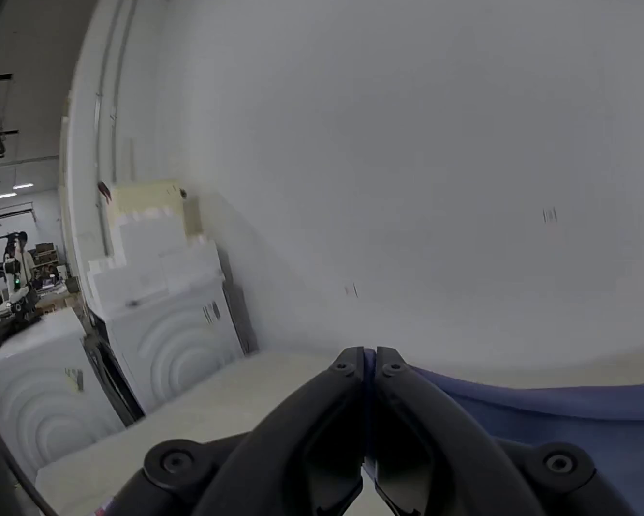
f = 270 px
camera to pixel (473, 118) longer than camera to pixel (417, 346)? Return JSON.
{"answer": false}
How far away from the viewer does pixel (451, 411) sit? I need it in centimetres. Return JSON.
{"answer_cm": 6}
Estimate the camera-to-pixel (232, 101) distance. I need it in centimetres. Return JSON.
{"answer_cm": 108}
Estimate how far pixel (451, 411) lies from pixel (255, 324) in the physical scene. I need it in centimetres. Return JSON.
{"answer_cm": 136}
